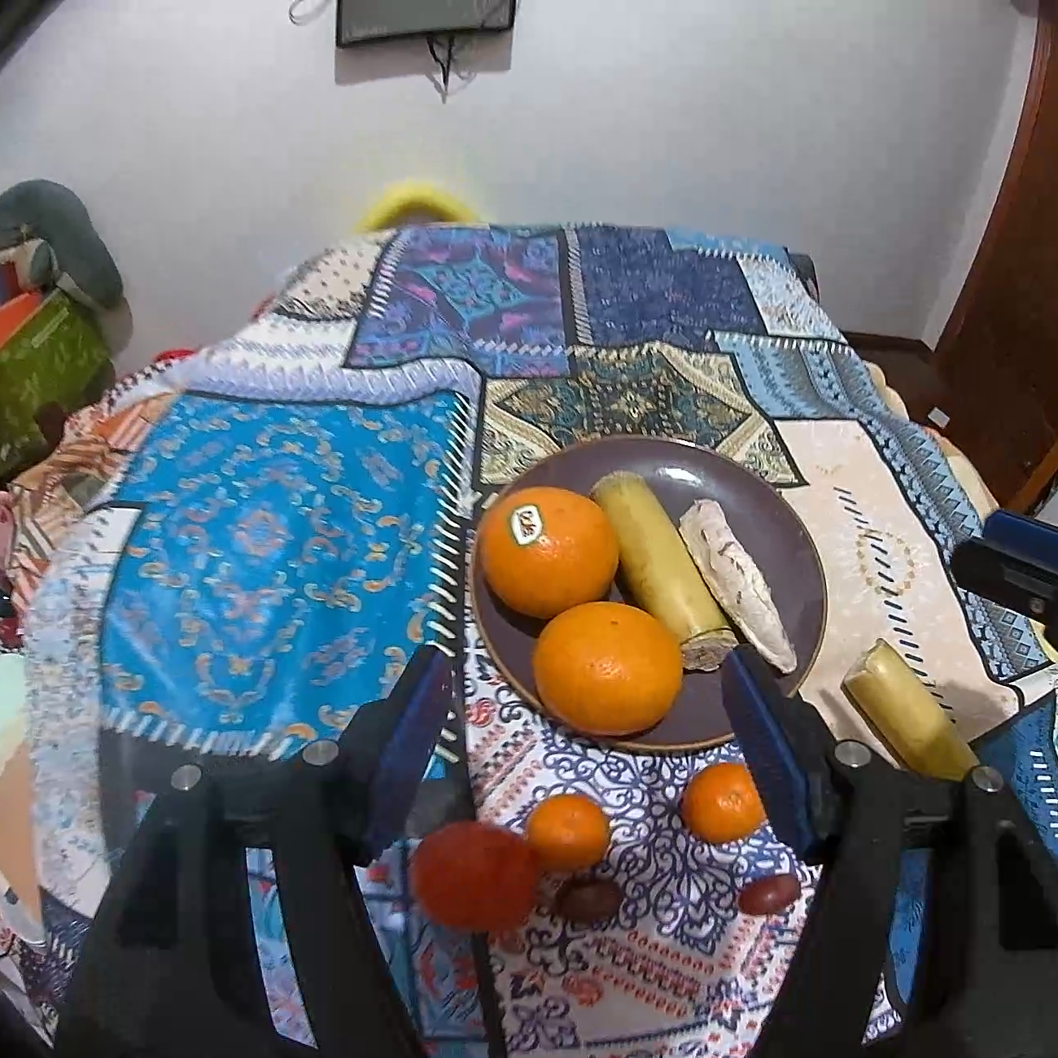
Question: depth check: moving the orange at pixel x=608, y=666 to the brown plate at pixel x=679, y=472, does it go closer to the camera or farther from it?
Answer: farther

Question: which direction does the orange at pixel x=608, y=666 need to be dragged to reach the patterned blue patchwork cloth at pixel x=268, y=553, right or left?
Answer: left

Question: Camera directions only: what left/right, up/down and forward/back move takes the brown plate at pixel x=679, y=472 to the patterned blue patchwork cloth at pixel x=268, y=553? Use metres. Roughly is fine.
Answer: left 0.23, then down 0.05, then back 0.07

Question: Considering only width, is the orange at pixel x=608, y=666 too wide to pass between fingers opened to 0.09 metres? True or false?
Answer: false

